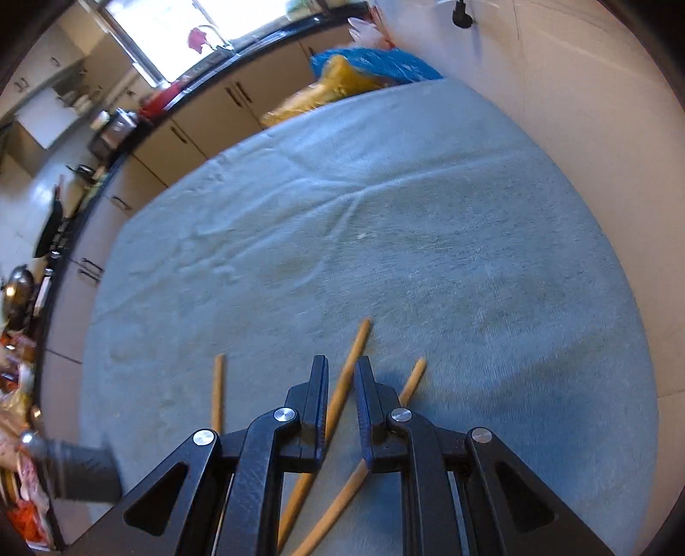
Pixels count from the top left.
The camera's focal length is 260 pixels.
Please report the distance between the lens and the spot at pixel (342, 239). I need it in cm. 19.5
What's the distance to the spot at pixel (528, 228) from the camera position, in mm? 147
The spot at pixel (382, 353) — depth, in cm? 15.3
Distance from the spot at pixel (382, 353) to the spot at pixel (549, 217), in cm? 16.3
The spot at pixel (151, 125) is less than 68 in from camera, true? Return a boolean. True
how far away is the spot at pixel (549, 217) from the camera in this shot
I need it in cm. 14.3
